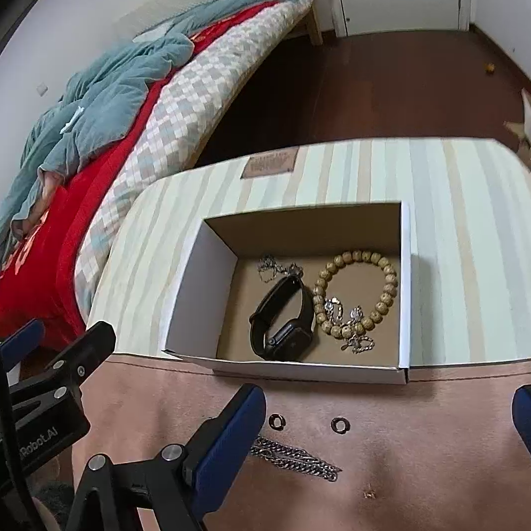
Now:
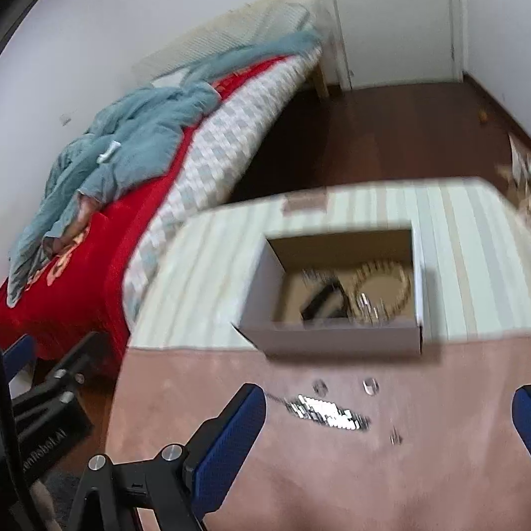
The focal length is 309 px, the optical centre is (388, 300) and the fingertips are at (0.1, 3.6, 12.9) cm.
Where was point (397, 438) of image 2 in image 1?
[373, 493]
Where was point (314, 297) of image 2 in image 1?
[268, 299]
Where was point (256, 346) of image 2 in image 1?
[197, 364]
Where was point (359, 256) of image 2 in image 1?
[331, 240]
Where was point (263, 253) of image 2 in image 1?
[197, 241]
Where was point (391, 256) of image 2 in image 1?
[373, 243]
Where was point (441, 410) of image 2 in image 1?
[430, 463]
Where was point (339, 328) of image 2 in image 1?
[296, 363]
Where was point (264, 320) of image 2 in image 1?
[206, 331]
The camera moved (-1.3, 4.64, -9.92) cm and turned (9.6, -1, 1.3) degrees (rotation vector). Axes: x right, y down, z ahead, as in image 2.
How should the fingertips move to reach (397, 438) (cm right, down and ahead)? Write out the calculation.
In image 1: (373, 493)
Lens distortion: too large to triangulate
Depth by eye ≈ 27.3 cm
Right of the camera ≈ 0.9 cm
Down from the camera ≈ 13.1 cm
Offset = (right, down, depth) − fingertips = (0.9, 13.1, 27.3) − (0.1, 3.6, 12.9) = (0.8, 9.5, 14.4) cm
Would the fingertips close on that exact spot? no
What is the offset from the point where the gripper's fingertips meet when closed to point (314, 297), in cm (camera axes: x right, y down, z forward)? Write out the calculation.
In image 1: (268, 299)
Lens distortion: small
Without the rotation = (268, 299) rotated by (-9.6, 1, -1.3) degrees = (273, 354)
Disparity in y = 354 − 297 = 57 px
Pixels from centre = 354 − 300 = 54 px
Depth = (focal length × move down − pixels from centre × move ahead) ÷ disparity = (309 × 4.64 − 54 × (-9.92)) ÷ 57 = (1433.76 − (-535.68)) ÷ 57 = 1969.44 ÷ 57 = 34.6 cm
Right of the camera ≈ -8.5 cm
Down from the camera ≈ -0.4 cm
Offset = (right, down, depth) − fingertips = (-8.5, -0.4, 34.6) − (0.1, 3.6, 12.9) = (-8.6, -4.0, 21.7) cm
Would the fingertips close on that exact spot? no
